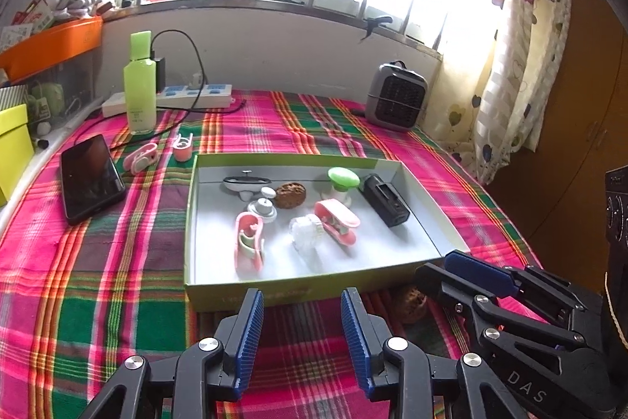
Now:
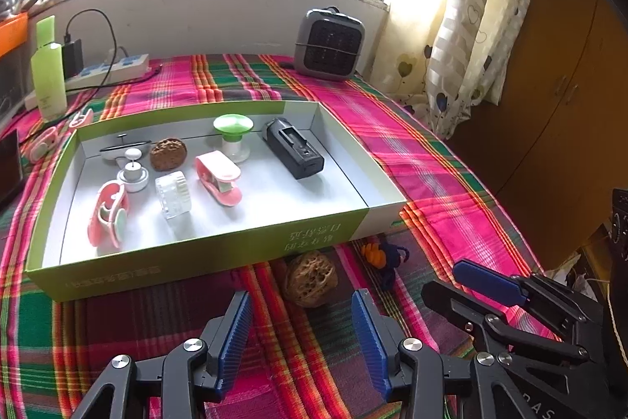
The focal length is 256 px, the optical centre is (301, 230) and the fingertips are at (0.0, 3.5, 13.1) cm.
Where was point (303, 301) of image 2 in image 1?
[408, 319]
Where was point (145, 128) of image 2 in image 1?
[264, 167]
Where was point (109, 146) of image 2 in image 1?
[228, 177]
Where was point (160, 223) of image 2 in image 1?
[293, 254]
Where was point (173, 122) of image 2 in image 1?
[288, 165]
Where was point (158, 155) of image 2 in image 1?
[285, 195]
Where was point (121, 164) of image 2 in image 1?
[245, 196]
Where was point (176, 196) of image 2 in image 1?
[314, 236]
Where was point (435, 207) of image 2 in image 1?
[483, 254]
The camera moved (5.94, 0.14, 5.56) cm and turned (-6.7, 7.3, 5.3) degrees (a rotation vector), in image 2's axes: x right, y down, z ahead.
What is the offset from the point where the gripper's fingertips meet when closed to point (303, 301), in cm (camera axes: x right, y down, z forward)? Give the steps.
Same point in image 1: (408, 319)
Lens distortion: too large to triangulate
Estimated depth ≈ 12.7 cm
Right of the camera = (x − centre x) × depth / focal length = (303 − 301) × 12.7 / 256 = 0.1 cm
Down from the camera = (y − centre y) × depth / focal length = (301 − 230) × 12.7 / 256 = 3.5 cm
From the fingertips = (right, down, depth) − fingertips = (0.1, 3.5, 12.7) − (0.0, 3.5, 13.1) = (0.1, 0.0, -0.4) cm
Between the fingers? yes
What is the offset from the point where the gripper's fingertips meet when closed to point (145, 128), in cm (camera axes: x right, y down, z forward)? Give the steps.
Same point in image 1: (264, 167)
Lens distortion: too large to triangulate
Estimated depth ≈ 17.9 cm
Right of the camera ≈ -13.6 cm
Down from the camera ≈ -8.9 cm
From the fingertips = (right, down, depth) − fingertips = (-13.6, -8.9, 17.9) − (0.0, 3.5, 13.1) = (-13.6, -12.4, 4.8) cm
Between the fingers? no
